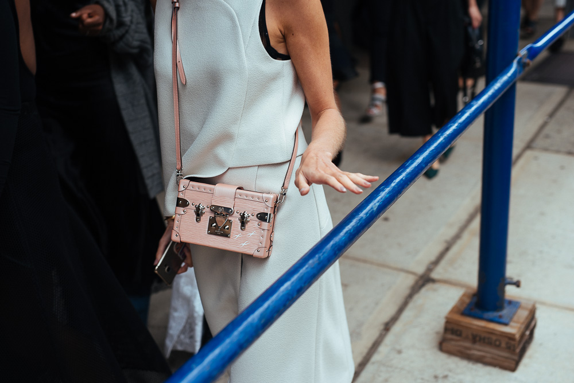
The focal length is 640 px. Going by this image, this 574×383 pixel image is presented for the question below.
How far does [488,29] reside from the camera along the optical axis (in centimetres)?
225

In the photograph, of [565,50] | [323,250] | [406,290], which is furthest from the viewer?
[565,50]

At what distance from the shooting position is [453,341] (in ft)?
8.32

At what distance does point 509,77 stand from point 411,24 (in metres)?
2.35

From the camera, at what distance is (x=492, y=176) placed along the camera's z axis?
92.0 inches

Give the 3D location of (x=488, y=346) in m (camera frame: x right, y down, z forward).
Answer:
(0.77, 0.59, 2.46)

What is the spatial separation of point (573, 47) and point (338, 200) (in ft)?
15.7

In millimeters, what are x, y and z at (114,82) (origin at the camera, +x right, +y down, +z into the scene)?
(-704, -444, 2631)

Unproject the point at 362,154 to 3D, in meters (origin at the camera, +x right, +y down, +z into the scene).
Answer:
(0.56, -0.28, 4.82)

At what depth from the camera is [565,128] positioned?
496 centimetres

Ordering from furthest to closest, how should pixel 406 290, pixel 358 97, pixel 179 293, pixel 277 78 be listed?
pixel 358 97, pixel 406 290, pixel 179 293, pixel 277 78

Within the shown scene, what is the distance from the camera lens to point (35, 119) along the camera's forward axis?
1.89 metres

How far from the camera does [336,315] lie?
1748mm

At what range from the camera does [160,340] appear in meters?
2.81

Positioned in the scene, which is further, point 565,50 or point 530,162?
point 565,50

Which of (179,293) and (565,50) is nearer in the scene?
(179,293)

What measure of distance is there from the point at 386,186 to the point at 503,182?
115 centimetres

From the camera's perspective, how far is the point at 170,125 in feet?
5.34

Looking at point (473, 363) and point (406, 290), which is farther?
point (406, 290)

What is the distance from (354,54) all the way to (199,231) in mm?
6447

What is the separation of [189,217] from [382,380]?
1254mm

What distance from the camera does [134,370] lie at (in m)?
2.15

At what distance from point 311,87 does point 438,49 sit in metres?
2.96
